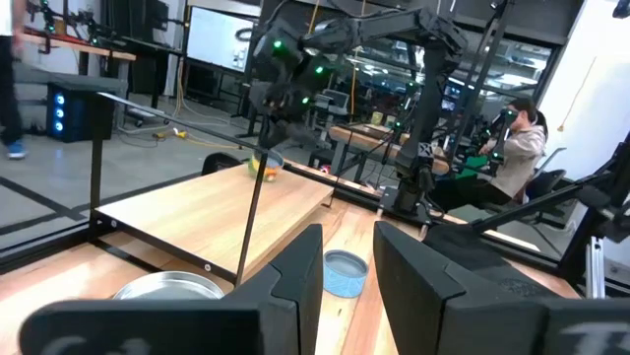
With respect to the gripper, is the black bar located at (263, 158) located on the left or on the right?
a. left b. right
a.
Tell me how much farther the gripper must advance to line up with the black bar located at (263, 158).
a. 10.8 centimetres b. 56.3 centimetres c. 32.5 centimetres d. 18.8 centimetres
d.
